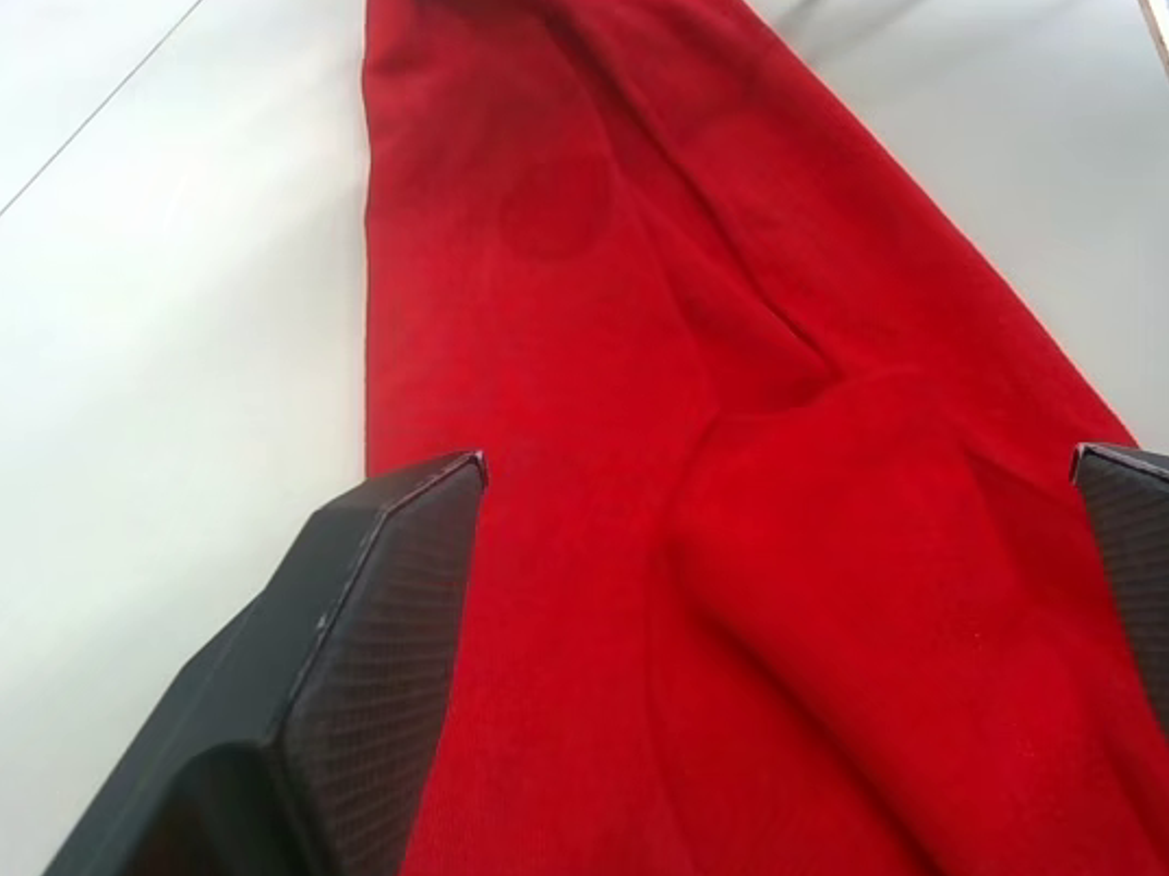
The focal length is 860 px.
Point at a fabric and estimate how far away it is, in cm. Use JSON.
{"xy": [794, 674], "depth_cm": 16.8}
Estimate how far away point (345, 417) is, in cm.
23.5
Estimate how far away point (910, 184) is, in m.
0.267
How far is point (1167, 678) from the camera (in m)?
0.082
